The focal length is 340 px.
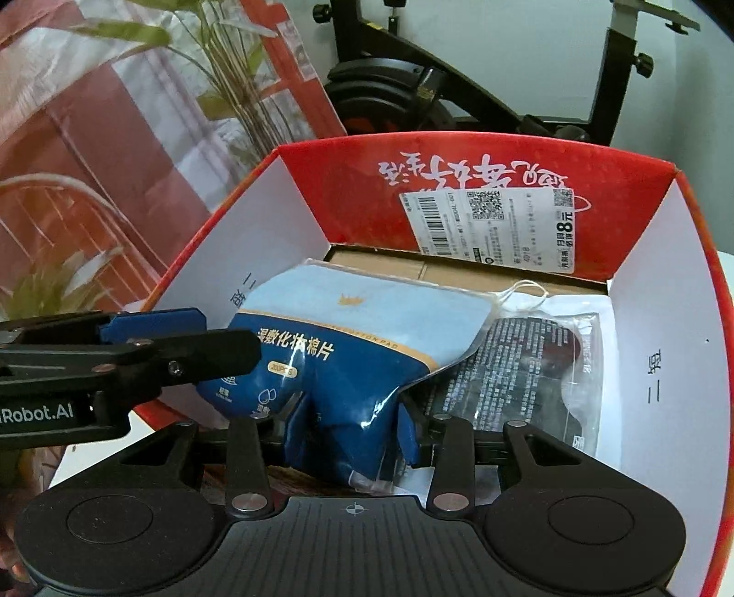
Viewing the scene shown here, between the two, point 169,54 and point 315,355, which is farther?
point 169,54

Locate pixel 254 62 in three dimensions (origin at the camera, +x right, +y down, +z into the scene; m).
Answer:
(-0.169, -0.457, 0.461)

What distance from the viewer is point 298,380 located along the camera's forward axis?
14.9 centimetres

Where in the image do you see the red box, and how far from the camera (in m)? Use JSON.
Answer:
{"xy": [459, 175], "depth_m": 0.210}

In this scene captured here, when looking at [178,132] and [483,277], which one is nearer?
[483,277]

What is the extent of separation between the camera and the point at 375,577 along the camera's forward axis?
0.040 meters

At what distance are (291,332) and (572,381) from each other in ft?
0.494

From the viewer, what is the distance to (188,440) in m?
0.078

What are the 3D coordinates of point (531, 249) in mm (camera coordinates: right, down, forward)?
(135, -53, 227)

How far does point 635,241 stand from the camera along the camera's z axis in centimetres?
17.1

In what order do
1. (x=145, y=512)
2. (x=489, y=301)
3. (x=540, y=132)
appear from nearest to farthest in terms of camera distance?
(x=145, y=512)
(x=489, y=301)
(x=540, y=132)

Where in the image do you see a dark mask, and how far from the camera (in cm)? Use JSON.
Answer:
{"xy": [528, 368], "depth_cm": 16.5}

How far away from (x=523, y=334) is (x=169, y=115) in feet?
1.689

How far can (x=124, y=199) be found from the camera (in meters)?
0.366

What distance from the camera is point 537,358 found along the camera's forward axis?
16.7cm

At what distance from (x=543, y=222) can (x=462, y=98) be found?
2.001 feet

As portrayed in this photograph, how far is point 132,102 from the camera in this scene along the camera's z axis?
0.322 meters

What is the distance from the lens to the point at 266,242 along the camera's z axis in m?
0.269

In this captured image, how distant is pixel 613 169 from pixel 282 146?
0.249 meters
